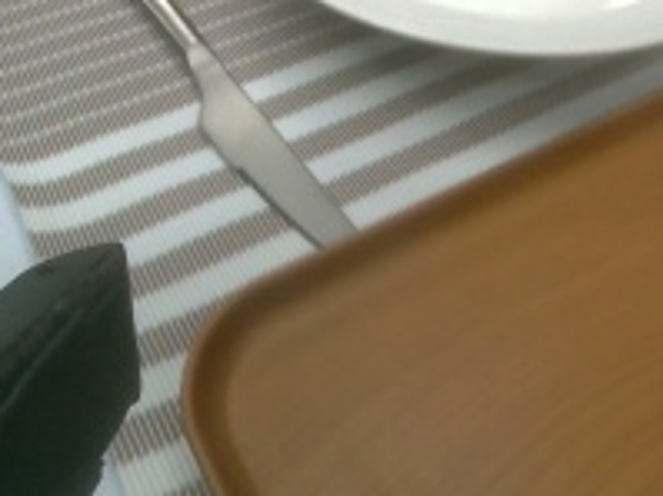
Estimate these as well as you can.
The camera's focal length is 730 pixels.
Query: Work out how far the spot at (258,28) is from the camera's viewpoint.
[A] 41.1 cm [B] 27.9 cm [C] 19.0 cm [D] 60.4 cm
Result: B
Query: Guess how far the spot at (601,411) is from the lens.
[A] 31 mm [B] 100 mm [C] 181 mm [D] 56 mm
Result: C
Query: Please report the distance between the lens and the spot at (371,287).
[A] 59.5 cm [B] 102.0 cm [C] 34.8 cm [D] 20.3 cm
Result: D
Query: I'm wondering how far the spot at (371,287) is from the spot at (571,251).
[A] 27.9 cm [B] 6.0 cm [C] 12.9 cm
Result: B
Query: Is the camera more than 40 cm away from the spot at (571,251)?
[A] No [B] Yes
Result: A
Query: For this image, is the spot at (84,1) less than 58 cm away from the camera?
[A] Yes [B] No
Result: A
